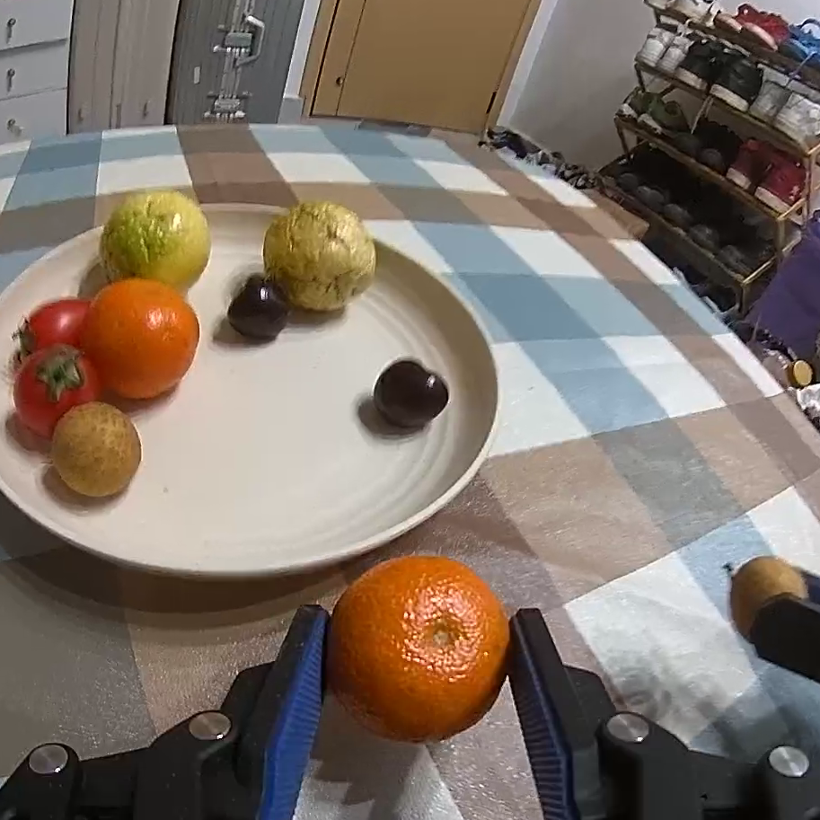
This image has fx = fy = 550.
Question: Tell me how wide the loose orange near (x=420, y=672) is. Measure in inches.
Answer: 1.5 inches

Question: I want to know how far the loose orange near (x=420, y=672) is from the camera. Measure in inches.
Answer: 4.0 inches

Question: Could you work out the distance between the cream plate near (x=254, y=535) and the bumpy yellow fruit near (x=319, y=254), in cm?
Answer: 11.3 centimeters

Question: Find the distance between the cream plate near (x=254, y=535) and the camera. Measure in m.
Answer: 0.157 meters

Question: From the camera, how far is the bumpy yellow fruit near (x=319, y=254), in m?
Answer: 0.201 meters

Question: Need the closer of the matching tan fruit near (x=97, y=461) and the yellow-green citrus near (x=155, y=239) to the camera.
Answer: the matching tan fruit

